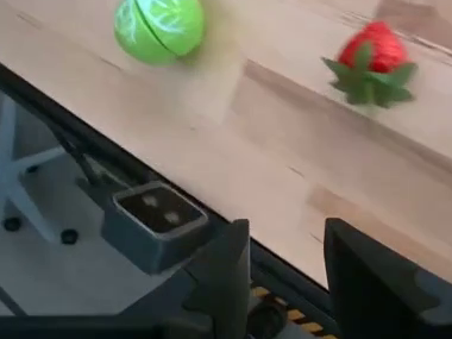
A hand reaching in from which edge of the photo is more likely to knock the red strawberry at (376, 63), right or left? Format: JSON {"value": "right"}
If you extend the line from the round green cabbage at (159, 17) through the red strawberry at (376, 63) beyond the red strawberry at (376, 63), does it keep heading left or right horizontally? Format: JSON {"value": "right"}
